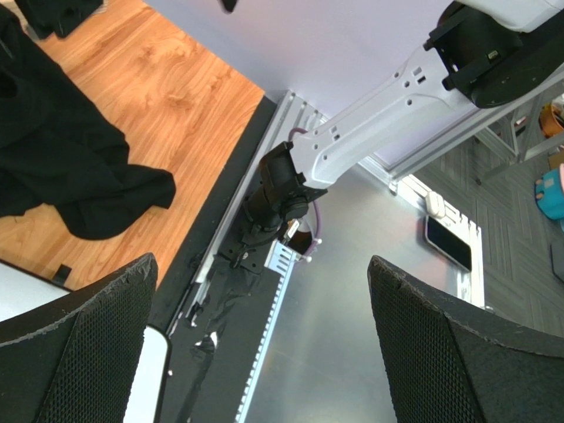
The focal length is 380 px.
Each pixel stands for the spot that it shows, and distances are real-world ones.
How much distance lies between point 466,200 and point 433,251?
2009 millimetres

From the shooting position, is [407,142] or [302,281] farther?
[407,142]

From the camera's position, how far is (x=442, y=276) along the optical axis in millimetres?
803

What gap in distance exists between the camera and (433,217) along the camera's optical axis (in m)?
0.863

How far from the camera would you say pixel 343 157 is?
0.447m

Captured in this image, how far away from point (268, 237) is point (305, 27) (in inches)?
15.24

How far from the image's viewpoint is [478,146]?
10.092ft

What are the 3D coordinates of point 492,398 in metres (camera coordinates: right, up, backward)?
(0.038, -0.034, -0.070)

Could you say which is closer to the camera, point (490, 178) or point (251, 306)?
point (251, 306)

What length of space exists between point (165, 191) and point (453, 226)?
683 mm

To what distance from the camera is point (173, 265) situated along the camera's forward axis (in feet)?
1.642

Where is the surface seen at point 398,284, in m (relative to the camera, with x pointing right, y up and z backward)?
(0.036, -0.022, -0.119)

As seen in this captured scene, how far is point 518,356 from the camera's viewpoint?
6.3 centimetres

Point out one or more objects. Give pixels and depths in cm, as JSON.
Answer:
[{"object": "shirt", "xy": [14, 132], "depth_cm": 36.9}]

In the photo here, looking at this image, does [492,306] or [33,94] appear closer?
[33,94]

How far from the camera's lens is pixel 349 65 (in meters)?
0.718

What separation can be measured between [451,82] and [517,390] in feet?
1.127

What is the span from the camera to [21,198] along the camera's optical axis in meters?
0.406
